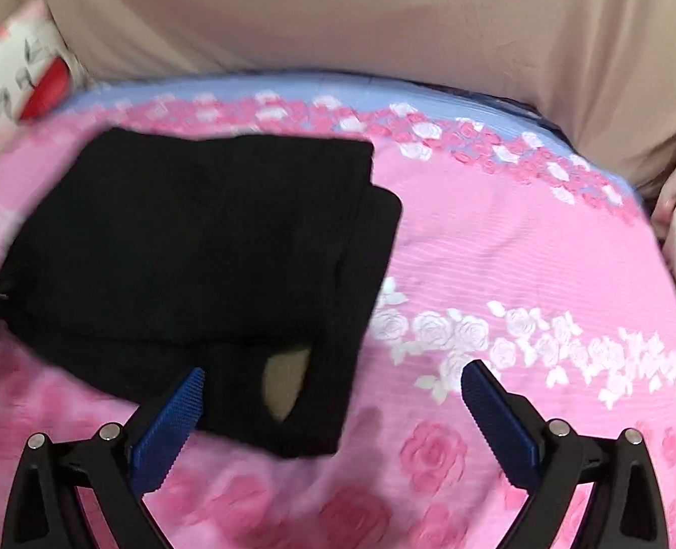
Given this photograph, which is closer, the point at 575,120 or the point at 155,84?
the point at 575,120

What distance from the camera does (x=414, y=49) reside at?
1.045ft

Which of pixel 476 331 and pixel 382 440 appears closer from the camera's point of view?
pixel 382 440

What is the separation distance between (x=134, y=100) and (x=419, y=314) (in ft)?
1.91

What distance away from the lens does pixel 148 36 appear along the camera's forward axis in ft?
1.15

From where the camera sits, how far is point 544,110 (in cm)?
34.8

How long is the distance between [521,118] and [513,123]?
0.04 metres

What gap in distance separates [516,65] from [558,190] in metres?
0.18

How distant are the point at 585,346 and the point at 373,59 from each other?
1.375 ft

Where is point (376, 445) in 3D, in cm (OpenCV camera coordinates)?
(1.9, 8.2, 13.3)

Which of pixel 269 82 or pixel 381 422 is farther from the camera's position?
pixel 269 82

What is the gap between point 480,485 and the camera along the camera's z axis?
11.7 cm

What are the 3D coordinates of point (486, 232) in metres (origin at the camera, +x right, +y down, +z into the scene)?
(0.121, -0.034, 0.231)

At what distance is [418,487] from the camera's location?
0.391 ft

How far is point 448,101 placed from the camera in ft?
1.27

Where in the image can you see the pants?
[194,259]

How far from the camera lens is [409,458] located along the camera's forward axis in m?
0.13

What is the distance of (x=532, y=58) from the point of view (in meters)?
0.27
